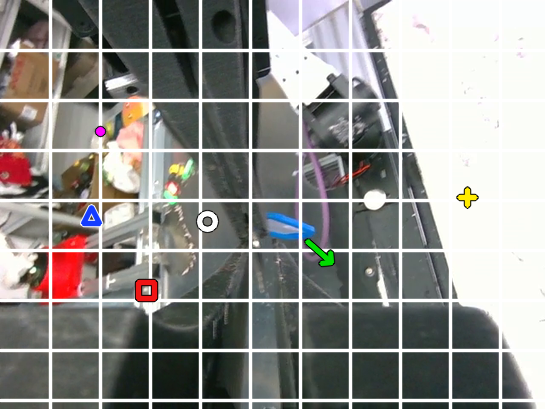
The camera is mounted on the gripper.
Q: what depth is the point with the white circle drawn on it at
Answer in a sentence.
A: The camera's distance to the point with the white circle drawn on it comes out to 0.648 m.
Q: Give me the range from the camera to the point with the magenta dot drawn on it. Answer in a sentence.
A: The point with the magenta dot drawn on it appears at a camera distance of 2.332 m.
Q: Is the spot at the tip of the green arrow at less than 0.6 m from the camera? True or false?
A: true
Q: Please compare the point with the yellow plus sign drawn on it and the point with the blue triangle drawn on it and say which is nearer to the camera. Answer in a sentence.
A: When the point with the yellow plus sign drawn on it and the point with the blue triangle drawn on it are compared by distance to the camera, the closer is the point with the yellow plus sign drawn on it.
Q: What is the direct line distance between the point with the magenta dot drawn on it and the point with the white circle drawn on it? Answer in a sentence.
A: A straight line from the point with the magenta dot drawn on it to the point with the white circle drawn on it would be 2.081 m long.
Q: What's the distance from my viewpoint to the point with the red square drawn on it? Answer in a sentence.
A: The point with the red square drawn on it is at a depth of 0.695 m.
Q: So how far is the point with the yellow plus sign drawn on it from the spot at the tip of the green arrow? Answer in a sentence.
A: A string stretched from the point with the yellow plus sign drawn on it to the spot at the tip of the green arrow would measure 0.196 m.
